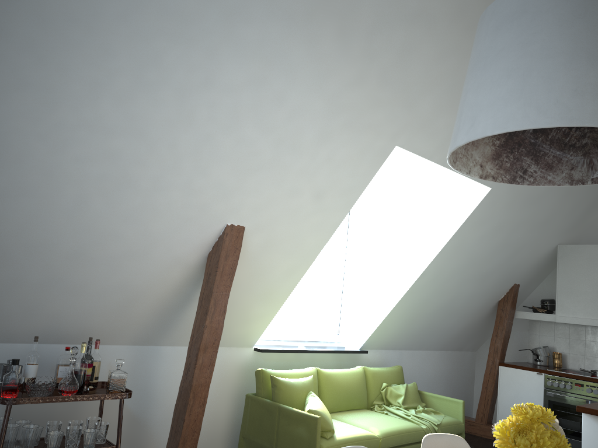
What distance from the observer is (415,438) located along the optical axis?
4391 mm

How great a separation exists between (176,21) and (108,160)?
0.82m

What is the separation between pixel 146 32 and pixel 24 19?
0.52 metres

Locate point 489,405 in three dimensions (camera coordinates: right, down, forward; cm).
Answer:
(230, 219, 626)

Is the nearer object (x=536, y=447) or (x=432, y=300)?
(x=536, y=447)

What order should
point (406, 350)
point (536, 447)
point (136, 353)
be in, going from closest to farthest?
point (536, 447), point (136, 353), point (406, 350)

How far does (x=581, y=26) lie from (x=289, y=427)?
3.26 metres

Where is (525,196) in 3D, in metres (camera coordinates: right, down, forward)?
(2.22, -0.27, 5.08)

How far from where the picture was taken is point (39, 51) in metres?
2.30

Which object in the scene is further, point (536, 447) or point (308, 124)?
point (308, 124)

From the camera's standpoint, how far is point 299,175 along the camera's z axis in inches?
138

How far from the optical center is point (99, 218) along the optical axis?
3.00 metres

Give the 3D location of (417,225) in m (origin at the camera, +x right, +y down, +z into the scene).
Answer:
(1.20, 0.01, 5.24)

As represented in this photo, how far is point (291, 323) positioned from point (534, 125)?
25.4 metres

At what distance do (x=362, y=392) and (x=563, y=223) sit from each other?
3030mm

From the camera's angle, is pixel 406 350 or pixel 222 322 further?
pixel 406 350

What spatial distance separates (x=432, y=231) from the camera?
5095 mm

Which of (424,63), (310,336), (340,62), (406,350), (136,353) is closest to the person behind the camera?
(340,62)

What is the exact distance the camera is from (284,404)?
4.03 m

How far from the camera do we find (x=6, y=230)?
109 inches

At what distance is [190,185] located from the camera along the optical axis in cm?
315

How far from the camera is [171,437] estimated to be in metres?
3.52

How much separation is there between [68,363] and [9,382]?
41 centimetres
